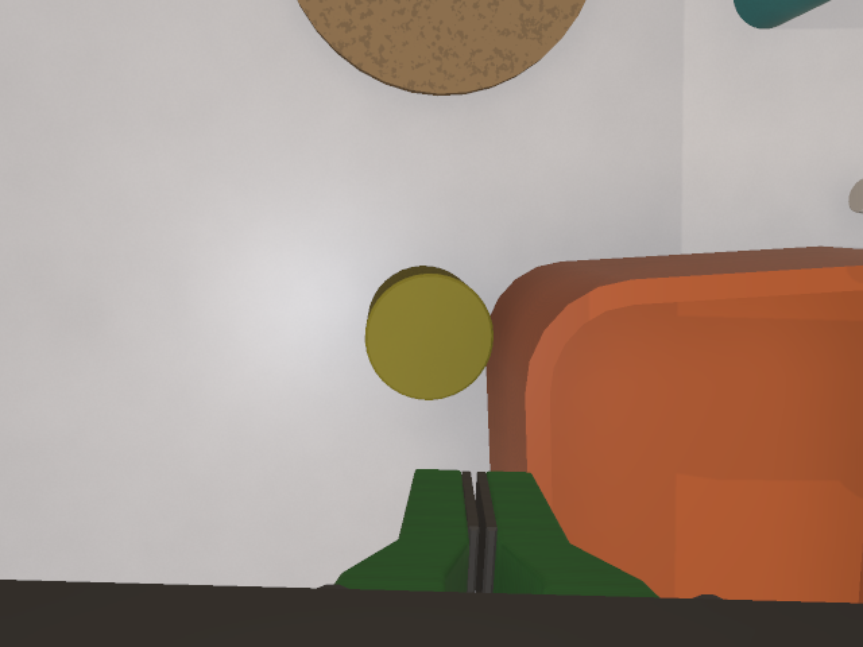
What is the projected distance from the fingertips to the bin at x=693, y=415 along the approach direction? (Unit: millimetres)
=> About 114 millimetres
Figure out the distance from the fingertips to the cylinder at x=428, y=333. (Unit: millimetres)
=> About 83 millimetres
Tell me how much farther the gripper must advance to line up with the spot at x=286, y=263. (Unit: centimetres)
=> About 11.1 centimetres
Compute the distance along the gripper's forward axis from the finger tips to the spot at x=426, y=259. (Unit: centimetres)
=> About 11.4 centimetres
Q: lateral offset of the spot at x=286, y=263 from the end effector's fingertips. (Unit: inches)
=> 2.1 inches left
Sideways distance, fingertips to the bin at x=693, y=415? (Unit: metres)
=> 0.089 metres right
